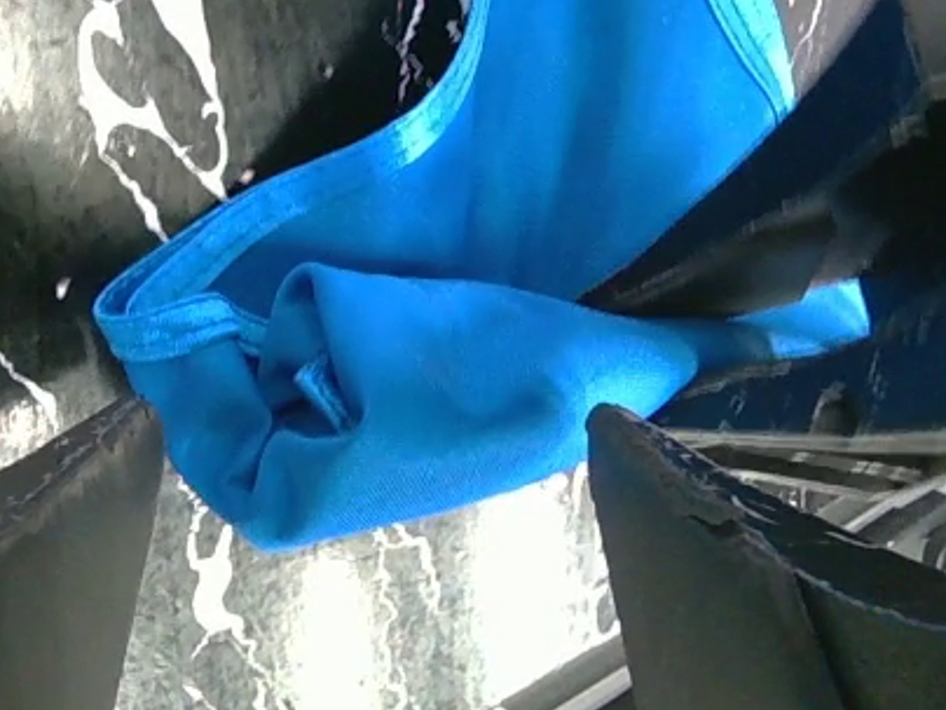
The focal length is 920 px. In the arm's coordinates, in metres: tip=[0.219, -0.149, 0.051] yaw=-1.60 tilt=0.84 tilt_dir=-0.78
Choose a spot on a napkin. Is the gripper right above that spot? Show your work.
Napkin: at (460, 322)
Spot straight below the gripper: (380, 424)
Gap right in the picture: about 0.021 m
Gap up in the picture: about 0.013 m
Picture right, in the arm's axes = (cos(yaw), sin(yaw)) = (cos(-1.60), sin(-1.60)) = (-0.029, -1.000)
Picture up, in the arm's axes = (-sin(yaw), cos(yaw)) = (1.000, -0.029)
Move = gap right * picture right + gap up * picture up = 0.021 * (-0.029, -1.000) + 0.013 * (1.000, -0.029) = (0.012, -0.021) m
Goal = tip + move = (0.219, -0.149) + (0.012, -0.021) = (0.231, -0.170) m
Length of the move = sqrt(0.012^2 + (-0.021)^2) = 0.024 m
Lined up (within 0.02 m)? 0.024 >= 0.02, so no
